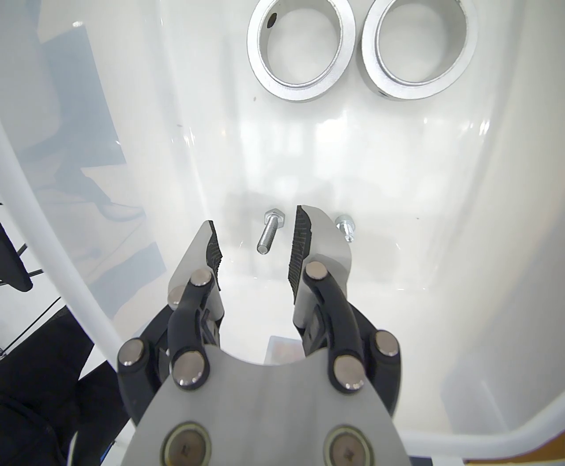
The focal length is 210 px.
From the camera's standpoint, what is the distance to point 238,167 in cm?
14.2

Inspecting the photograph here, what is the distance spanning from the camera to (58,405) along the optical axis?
443mm

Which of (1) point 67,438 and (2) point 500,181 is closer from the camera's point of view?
(2) point 500,181

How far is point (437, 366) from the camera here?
195mm

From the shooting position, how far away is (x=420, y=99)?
9.7 centimetres

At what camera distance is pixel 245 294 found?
0.656ft

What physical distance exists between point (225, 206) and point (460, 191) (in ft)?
0.498

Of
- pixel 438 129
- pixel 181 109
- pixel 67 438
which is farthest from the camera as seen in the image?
pixel 67 438

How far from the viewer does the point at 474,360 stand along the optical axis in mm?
172

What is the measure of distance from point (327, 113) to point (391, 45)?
0.136 ft

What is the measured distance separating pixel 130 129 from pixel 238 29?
0.095m

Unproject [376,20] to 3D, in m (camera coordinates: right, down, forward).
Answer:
(0.045, -0.087, 0.085)

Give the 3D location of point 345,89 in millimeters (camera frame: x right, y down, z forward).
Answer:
(38, -70, 109)

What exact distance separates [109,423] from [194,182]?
2.535 feet

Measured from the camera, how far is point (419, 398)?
0.743 feet

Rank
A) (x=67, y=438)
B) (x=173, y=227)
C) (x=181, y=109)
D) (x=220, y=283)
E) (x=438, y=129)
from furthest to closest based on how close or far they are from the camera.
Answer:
1. (x=67, y=438)
2. (x=220, y=283)
3. (x=173, y=227)
4. (x=181, y=109)
5. (x=438, y=129)

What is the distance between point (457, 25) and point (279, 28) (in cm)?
8.1

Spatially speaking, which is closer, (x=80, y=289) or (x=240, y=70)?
(x=80, y=289)

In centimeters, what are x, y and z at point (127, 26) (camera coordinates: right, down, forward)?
(-8.2, -11.2, 11.2)

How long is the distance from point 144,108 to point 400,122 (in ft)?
0.505

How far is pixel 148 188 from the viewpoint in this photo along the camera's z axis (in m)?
0.162

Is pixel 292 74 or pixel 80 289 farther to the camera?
pixel 292 74

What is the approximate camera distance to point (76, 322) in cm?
59.2
